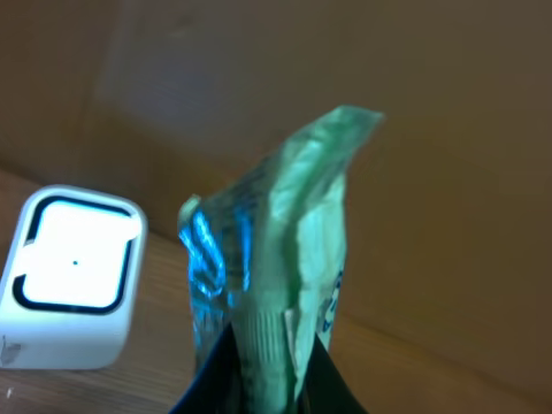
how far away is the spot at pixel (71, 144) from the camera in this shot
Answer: about 34.8 cm
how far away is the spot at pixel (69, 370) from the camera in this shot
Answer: about 28.7 cm
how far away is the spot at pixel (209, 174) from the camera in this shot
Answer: about 34.8 cm
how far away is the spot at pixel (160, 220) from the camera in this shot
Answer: about 39.6 cm
